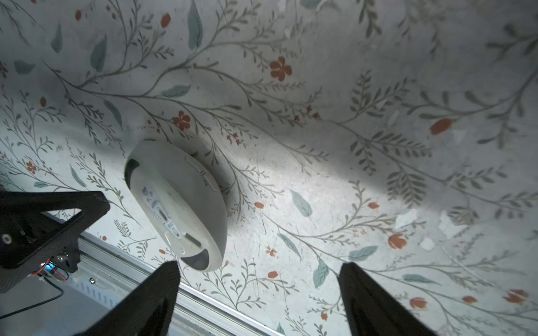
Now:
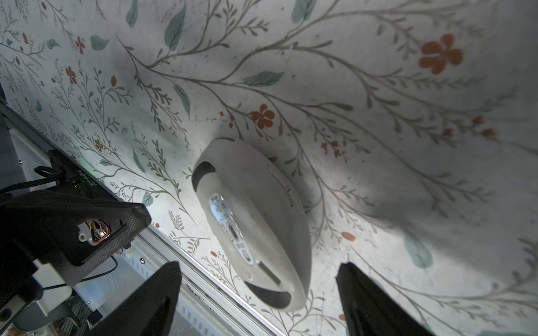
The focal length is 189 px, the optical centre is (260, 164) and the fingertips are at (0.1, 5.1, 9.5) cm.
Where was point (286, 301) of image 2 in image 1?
[207, 259]
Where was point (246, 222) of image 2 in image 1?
[167, 201]
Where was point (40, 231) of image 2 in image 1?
out of view
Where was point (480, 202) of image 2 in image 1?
[324, 161]
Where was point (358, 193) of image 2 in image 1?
[257, 170]
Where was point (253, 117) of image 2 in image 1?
[175, 122]
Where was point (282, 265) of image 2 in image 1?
[196, 227]
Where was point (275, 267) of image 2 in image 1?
[194, 232]
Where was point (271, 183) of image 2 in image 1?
[188, 170]
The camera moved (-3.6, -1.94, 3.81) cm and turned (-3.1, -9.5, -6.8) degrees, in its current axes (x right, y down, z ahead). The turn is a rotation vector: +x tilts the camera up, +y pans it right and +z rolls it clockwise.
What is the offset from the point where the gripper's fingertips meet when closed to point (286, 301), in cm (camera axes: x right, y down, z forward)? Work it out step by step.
In image 1: (207, 259)
Lens distortion: small
Corrected for the turn = (207, 259) rotated by (3.1, 9.5, 6.8) degrees = (231, 239)
Parallax in y = 239 - 301 = -62 px
Pixels from centre = 239 - 164 = 75 px
Depth = (focal length * move down - pixels from centre * move ahead) / parallax = (189 * (-1.94) - 75 * 3.81) / (-62) = (-366.66 - 285.75) / (-62) = -652.41 / (-62) = 10.5 cm
Right of the camera: about 1.5 cm
Down from the camera: about 7.2 cm
From the fingertips = (right, down, depth) - fingertips = (1.5, 7.2, 10.5) - (0.1, 5.1, 9.5) = (1.4, 2.1, 1.0) cm
Between the fingers? no
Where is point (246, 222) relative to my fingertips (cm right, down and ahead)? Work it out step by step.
In image 1: (167, 201)
Lens distortion: small
Corrected for the turn = (167, 201) rotated by (3.1, 9.5, 6.8) degrees = (201, 180)
Parallax in x = 201 - 246 = -45 px
Pixels from centre = 201 - 260 = -59 px
Depth = (focal length * move right - pixels from centre * move ahead) / parallax = (189 * (-3.6) - (-59) * 3.81) / (-45) = (-680.4 - (-224.79)) / (-45) = -455.61 / (-45) = 10.1 cm
Right of the camera: about -0.7 cm
Down from the camera: about 2.9 cm
From the fingertips = (right, down, depth) - fingertips = (-0.7, 2.9, 10.1) - (0.1, 5.1, 9.5) = (-0.8, -2.2, 0.6) cm
Between the fingers? maybe
